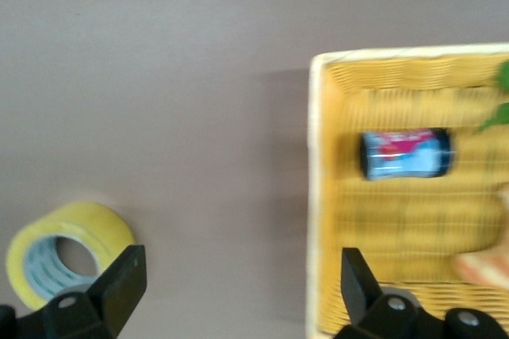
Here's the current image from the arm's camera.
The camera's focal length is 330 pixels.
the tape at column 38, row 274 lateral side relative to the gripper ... left
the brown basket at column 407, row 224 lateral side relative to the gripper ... right
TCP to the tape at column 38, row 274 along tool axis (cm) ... 18.2
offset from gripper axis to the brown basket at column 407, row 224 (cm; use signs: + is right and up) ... (16.3, -6.2)
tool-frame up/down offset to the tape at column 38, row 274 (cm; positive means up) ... -11.3
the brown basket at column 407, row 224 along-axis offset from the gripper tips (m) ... 0.189
